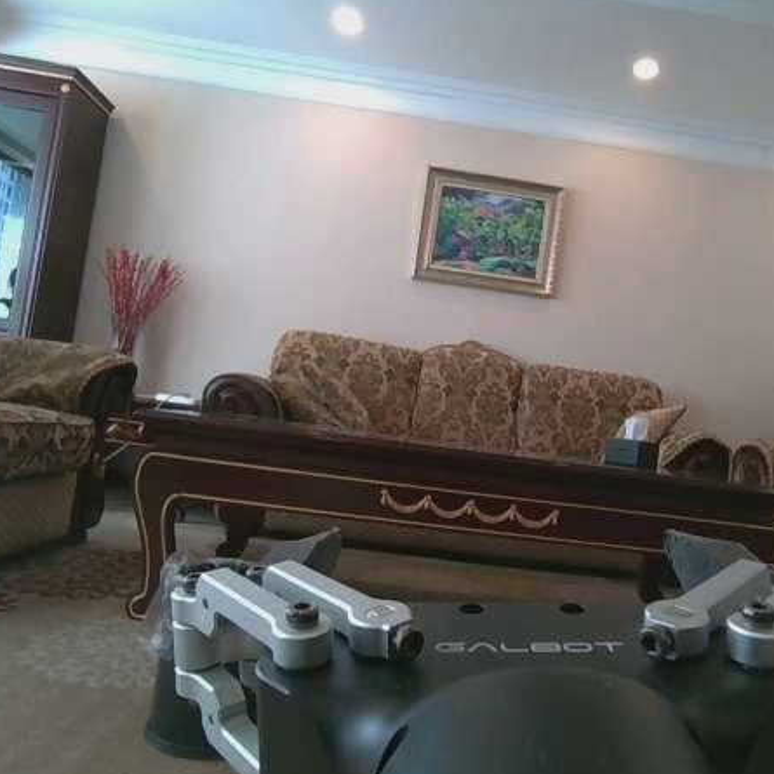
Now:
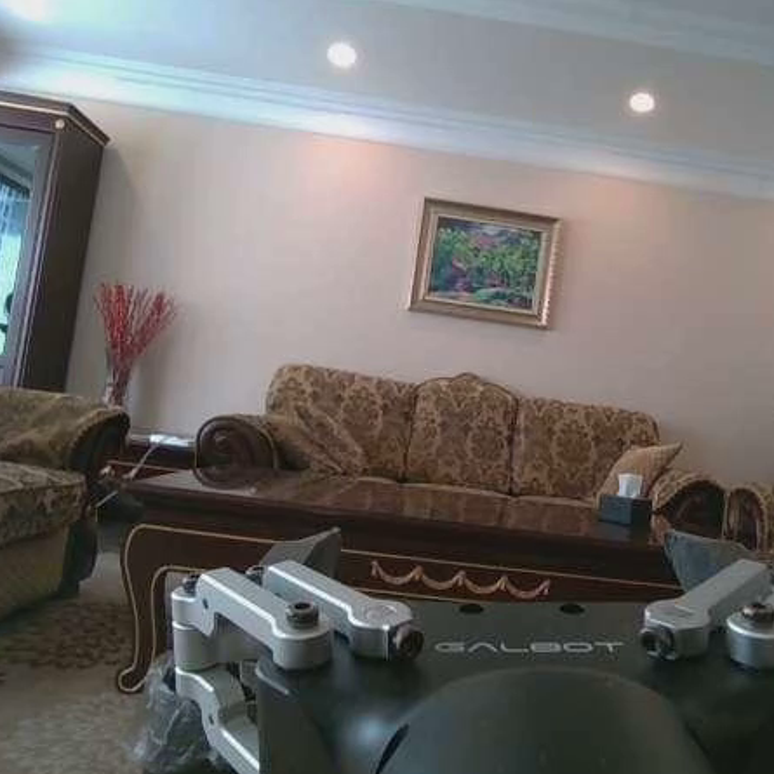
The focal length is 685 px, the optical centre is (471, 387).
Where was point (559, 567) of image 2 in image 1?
[567, 498]
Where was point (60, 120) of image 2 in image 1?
[65, 85]
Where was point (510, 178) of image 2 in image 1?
[514, 147]
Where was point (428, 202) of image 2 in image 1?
[433, 171]
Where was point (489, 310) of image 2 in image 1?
[493, 279]
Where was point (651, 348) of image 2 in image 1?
[654, 317]
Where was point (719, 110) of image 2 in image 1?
[722, 76]
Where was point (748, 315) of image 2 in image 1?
[752, 285]
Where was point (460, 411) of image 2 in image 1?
[464, 376]
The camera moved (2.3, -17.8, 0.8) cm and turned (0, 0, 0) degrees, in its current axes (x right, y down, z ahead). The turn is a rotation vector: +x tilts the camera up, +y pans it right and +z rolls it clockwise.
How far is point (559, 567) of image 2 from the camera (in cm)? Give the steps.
Same point in image 1: (567, 498)
Lens distortion: small
Without the rotation = (567, 498) rotated by (0, 0, 0) degrees = (567, 498)
Parallax in y = 498 - 567 = -69 px
Pixels from centre = 498 - 387 = 111 px
Depth = (focal length * move down - pixels from centre * move ahead) / parallax = (685 * (-17.8) - 111 * 0.8) / (-69) = (-12193 - 88.8) / (-69) = -12281.8 / (-69) = 178.0 cm
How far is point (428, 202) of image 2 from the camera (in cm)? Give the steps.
Same point in image 1: (433, 171)
Lens distortion: small
Without the rotation = (433, 171) rotated by (0, 0, 0) degrees = (433, 171)
Parallax in y = 171 - 202 = -31 px
Pixels from centre = 171 - 387 = -216 px
Depth = (focal length * move down - pixels from centre * move ahead) / parallax = (685 * (-17.8) - (-216) * 0.8) / (-31) = (-12193 - (-172.8)) / (-31) = -12020.2 / (-31) = 387.7 cm
